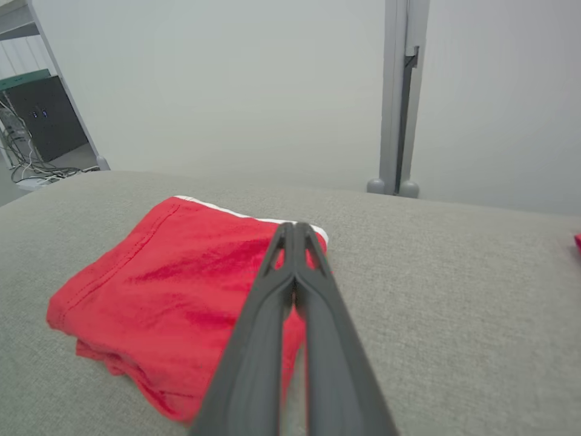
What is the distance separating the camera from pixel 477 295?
22.0 centimetres

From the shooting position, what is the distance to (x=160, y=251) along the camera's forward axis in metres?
0.23

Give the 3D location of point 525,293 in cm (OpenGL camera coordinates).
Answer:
(17.8, -5.8, -21.6)

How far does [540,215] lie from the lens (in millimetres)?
316

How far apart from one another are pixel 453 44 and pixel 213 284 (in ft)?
1.75

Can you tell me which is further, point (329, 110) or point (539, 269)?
point (329, 110)

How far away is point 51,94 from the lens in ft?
5.96

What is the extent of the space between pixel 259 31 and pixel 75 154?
1.89m

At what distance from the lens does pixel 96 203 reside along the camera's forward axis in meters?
0.44

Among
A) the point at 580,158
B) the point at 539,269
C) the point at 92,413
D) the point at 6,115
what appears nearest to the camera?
the point at 92,413

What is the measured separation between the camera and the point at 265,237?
233 mm

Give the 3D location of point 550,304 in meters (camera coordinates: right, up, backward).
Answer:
(0.189, -0.063, -0.206)

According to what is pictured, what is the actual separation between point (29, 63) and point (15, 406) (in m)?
3.34

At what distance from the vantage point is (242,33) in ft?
1.99

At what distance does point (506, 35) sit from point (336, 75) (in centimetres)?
28.2

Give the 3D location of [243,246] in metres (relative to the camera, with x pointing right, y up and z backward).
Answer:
(-0.036, -0.021, -0.227)

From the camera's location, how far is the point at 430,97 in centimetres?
52.8

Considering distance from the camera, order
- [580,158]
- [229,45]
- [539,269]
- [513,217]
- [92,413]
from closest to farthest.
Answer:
[92,413] → [539,269] → [513,217] → [580,158] → [229,45]

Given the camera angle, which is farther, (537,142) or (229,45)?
(229,45)

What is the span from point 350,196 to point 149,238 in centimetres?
24.5

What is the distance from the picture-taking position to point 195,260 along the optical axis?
0.22 meters

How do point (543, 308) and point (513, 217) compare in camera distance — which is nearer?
point (543, 308)

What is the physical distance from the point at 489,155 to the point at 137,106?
89.3cm
